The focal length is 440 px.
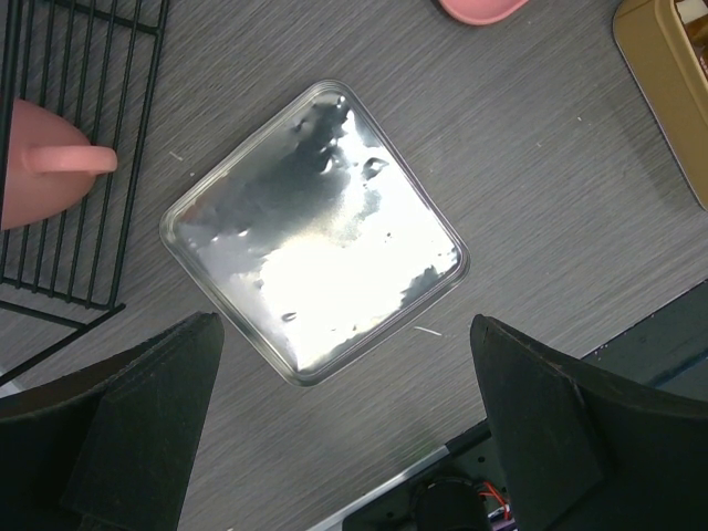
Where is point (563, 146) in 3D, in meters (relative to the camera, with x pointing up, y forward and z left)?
(0.092, 0.328, -0.158)

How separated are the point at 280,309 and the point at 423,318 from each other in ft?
0.388

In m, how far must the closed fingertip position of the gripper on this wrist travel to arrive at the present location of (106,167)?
0.186

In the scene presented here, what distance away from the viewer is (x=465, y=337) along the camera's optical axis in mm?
366

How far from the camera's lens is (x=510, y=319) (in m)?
0.362

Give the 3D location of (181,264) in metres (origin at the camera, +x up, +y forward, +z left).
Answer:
(0.002, 0.348, 0.139)

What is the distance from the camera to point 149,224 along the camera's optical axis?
342 millimetres

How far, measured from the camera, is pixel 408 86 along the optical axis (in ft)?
1.041

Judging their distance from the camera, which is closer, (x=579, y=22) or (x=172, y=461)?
(x=172, y=461)

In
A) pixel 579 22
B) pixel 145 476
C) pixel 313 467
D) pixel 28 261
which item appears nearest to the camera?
pixel 145 476

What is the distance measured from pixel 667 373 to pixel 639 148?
0.195 metres

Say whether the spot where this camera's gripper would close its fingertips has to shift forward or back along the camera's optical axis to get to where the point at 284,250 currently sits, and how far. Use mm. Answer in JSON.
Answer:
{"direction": "forward", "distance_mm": 197}

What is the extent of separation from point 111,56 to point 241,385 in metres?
0.274

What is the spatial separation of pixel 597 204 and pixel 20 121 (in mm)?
389

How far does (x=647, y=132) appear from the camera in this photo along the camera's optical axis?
32.5cm

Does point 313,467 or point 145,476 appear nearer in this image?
point 145,476

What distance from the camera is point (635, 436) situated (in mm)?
65

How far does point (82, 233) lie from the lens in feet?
1.110

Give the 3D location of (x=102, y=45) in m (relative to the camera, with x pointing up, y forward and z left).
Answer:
(0.158, 0.305, 0.180)

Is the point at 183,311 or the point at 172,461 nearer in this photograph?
the point at 172,461

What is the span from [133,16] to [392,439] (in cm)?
39.2

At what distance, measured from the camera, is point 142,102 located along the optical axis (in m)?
0.317

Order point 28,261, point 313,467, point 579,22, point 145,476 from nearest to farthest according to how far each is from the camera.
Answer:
point 145,476 < point 579,22 < point 28,261 < point 313,467

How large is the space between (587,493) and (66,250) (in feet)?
1.250

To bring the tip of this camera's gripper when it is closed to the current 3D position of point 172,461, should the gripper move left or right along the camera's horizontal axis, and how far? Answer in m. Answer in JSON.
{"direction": "left", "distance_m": 0.043}

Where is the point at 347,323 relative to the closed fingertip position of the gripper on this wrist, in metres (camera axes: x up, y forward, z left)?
(-0.028, 0.213, 0.003)

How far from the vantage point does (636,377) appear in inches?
14.67
